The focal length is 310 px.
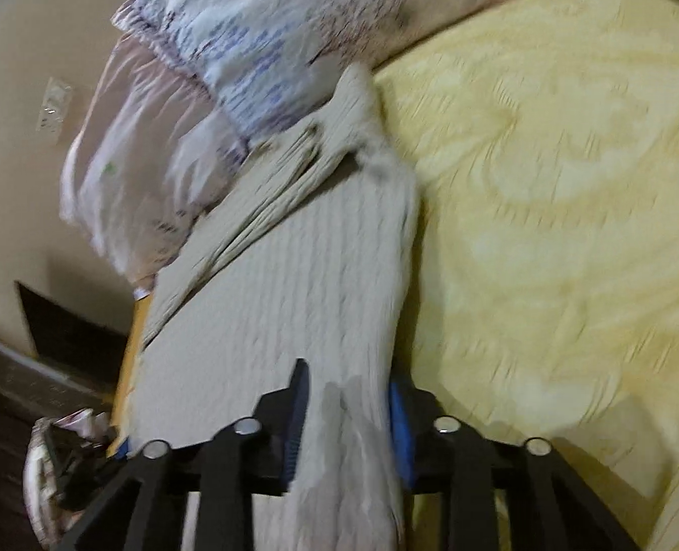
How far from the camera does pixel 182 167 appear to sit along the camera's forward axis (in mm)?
424

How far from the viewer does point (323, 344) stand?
151 mm

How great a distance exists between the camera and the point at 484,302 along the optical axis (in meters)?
0.11

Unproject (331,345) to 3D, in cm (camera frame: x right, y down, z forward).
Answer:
(-0.4, 3.4, 14.6)

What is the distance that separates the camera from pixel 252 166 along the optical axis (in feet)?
1.37

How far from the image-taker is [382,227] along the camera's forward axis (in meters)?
0.16

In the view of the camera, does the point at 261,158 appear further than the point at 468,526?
Yes

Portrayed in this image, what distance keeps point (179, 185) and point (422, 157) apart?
41.7 centimetres

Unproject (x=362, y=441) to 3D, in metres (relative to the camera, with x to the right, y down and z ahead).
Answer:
(0.008, 0.063, 0.106)

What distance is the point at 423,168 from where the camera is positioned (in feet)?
0.57

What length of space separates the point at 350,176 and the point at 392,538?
0.21 m

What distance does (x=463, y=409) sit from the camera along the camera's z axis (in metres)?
0.10

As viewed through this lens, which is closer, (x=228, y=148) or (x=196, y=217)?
(x=228, y=148)

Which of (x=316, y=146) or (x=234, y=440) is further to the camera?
(x=316, y=146)

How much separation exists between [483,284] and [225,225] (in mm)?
297

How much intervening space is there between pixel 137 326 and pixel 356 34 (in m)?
0.75

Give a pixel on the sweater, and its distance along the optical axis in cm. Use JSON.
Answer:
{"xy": [292, 286], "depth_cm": 19.9}

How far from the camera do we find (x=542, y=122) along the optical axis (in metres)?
0.12
